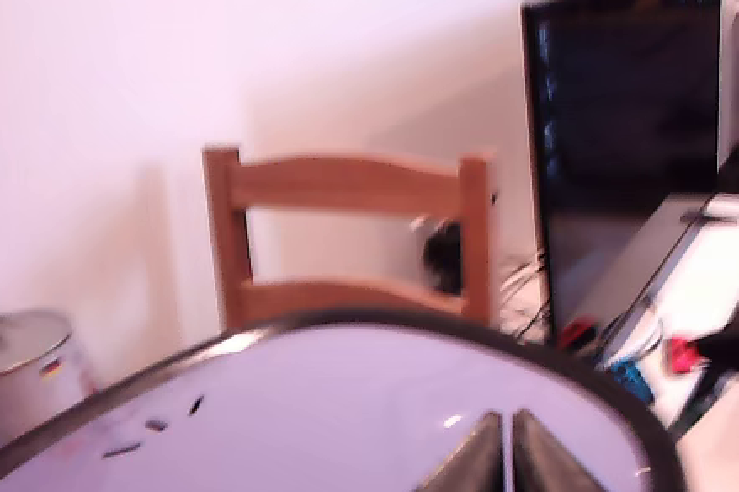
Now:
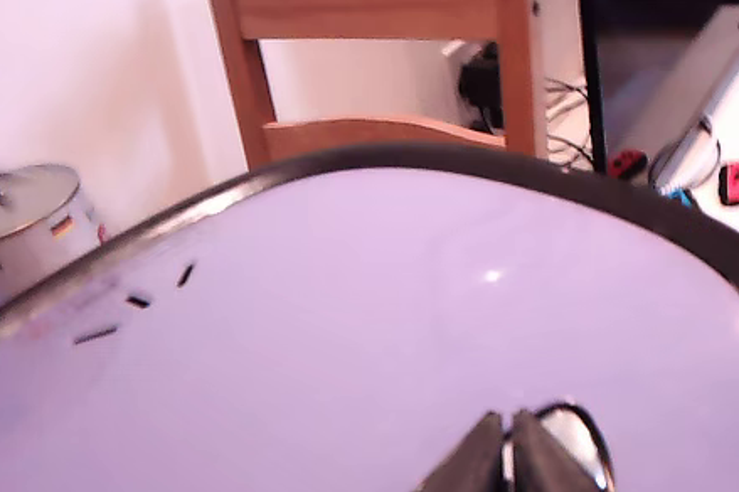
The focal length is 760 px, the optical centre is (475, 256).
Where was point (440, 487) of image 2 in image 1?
on the gripper
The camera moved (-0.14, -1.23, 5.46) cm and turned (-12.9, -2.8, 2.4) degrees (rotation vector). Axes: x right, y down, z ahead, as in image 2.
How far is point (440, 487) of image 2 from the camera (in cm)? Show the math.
Match in image 1: it moves with the camera, so can't triangulate
Depth by eye ≈ 10.2 cm
